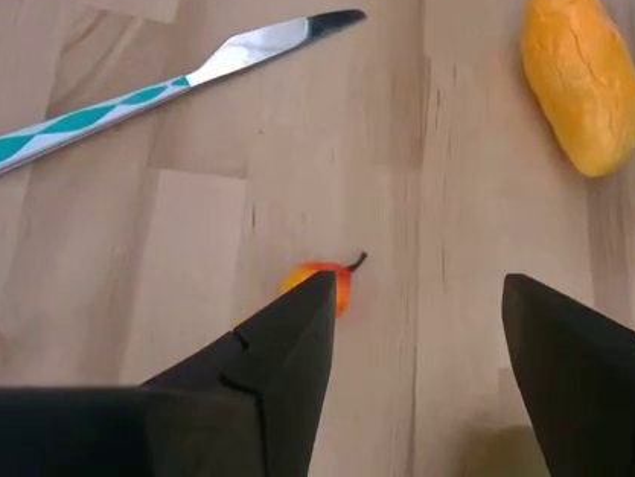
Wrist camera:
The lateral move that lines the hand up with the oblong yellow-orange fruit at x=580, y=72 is 10.0 centimeters to the right.
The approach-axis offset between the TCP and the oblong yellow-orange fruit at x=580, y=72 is 18.8 centimeters.
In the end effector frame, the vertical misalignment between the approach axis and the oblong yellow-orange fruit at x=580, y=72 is 2.9 centimeters up.
